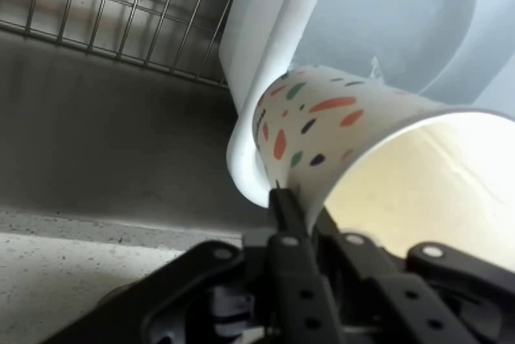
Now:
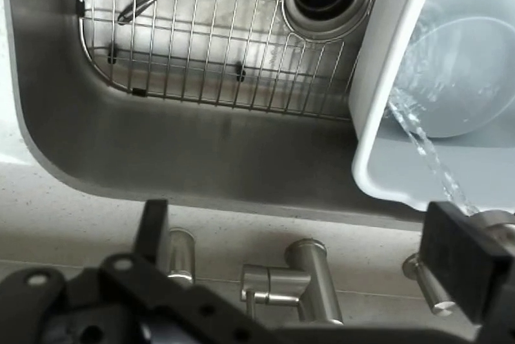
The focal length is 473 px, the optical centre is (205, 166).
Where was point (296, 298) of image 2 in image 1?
out of view
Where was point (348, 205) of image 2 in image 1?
[215, 219]
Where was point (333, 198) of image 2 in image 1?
[190, 206]
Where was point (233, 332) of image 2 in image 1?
on the gripper
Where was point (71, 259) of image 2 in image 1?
out of view
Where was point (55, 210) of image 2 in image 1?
out of view
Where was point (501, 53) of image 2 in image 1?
out of view
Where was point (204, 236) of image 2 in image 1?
out of view
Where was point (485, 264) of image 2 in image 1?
on the gripper
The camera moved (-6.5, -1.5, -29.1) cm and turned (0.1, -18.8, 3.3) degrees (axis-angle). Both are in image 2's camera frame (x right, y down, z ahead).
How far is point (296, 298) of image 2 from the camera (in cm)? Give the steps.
In image 1: out of view, so can't triangulate
Depth by eye ≈ 55.1 cm
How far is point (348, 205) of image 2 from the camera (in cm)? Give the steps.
In image 1: (215, 219)
Lens distortion: small
Corrected for the turn = (215, 219) rotated by (-0.1, 18.8, -3.3) degrees = (381, 218)
Parallax in x = 381 − 348 = 33 px
Pixels from centre = 381 − 205 = 176 px
Depth = (focal length × move right − pixels from centre × move ahead) ÷ parallax = (473 × (-6.5) − 176 × (-29.1)) ÷ 33 = (-3074.5 − (-5121.6)) ÷ 33 = 2047.1 ÷ 33 = 62.0 cm
